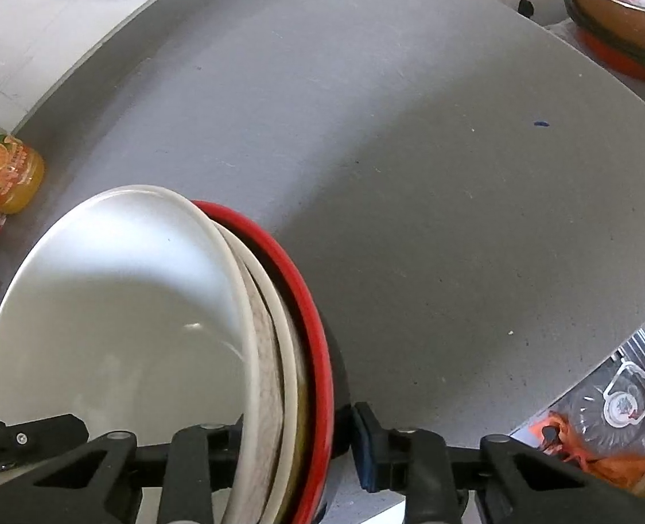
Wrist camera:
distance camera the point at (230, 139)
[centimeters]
29.3 centimetres from the camera.

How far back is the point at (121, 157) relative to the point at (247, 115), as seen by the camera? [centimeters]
4.6 centimetres behind.

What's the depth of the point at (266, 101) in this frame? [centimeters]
About 29.5 centimetres from the camera.

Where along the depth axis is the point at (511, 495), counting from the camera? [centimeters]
Close to 6.0 centimetres.

